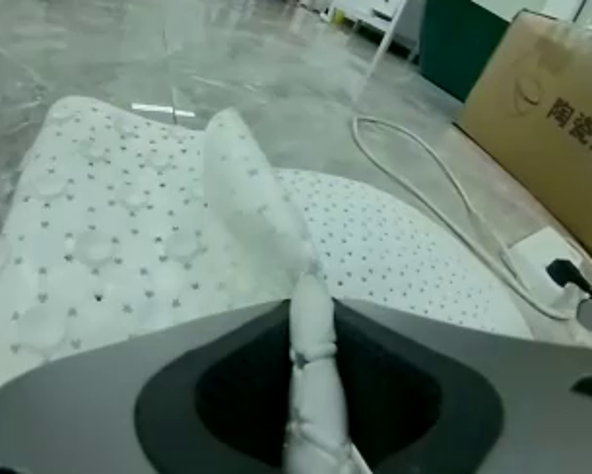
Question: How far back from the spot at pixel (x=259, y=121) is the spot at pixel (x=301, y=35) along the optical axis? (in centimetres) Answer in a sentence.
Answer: It's 67.3 centimeters deeper.

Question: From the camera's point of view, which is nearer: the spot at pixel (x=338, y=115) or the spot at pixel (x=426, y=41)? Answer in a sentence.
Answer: The spot at pixel (x=338, y=115) is nearer.

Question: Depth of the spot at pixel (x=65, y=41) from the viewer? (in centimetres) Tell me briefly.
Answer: 32.3 centimeters.

